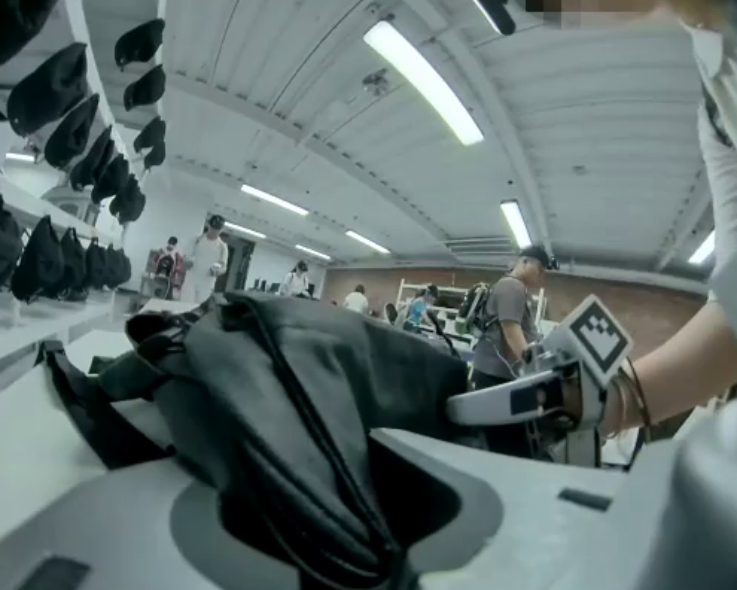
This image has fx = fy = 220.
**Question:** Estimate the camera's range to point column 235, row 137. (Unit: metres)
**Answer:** 2.46 meters

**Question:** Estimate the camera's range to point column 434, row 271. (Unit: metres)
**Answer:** 4.74 meters

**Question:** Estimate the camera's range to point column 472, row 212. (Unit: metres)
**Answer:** 3.43 meters

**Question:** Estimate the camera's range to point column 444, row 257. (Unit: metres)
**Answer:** 4.76 meters

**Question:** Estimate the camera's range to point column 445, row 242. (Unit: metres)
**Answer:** 4.36 meters

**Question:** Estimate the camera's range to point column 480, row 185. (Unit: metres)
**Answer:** 2.74 meters

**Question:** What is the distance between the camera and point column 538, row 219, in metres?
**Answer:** 2.66 meters

